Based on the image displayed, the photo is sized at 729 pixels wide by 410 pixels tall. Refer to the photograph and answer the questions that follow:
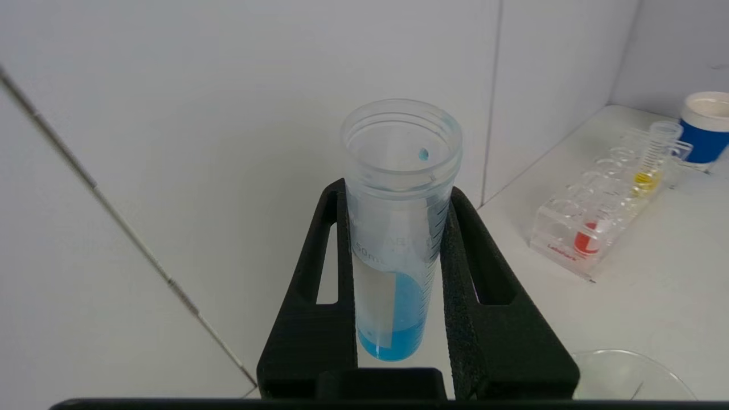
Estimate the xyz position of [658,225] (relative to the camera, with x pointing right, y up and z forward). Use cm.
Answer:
(40.7, -3.2, 49.8)

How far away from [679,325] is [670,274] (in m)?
0.070

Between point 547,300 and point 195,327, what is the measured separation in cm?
39.2

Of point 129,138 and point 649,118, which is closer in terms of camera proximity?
point 129,138

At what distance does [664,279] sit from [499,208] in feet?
0.709

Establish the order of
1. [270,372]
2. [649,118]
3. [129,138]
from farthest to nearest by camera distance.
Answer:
[649,118] > [129,138] > [270,372]

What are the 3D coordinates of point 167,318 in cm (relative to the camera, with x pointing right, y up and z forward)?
(-15.3, -9.2, 28.9)

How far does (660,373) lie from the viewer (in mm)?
366

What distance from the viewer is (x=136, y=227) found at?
24.3 centimetres

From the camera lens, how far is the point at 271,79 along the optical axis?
0.854 ft

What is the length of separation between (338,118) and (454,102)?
16.2cm

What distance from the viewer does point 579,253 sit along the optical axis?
44.8 cm

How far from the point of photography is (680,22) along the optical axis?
0.608 meters

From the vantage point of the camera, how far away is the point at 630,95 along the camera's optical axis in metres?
0.710

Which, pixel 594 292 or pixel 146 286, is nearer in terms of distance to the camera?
pixel 146 286

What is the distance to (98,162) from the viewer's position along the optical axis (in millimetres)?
213

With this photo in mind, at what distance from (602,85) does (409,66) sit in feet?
1.714

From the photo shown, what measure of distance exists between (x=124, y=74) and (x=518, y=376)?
23.4 centimetres

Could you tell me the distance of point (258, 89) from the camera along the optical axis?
257 millimetres

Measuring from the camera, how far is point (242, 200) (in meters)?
0.286

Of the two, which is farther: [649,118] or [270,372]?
[649,118]

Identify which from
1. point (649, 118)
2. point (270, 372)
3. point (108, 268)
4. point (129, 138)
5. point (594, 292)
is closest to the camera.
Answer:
point (270, 372)

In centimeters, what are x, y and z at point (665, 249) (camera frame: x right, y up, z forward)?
(39.3, -6.1, 46.9)
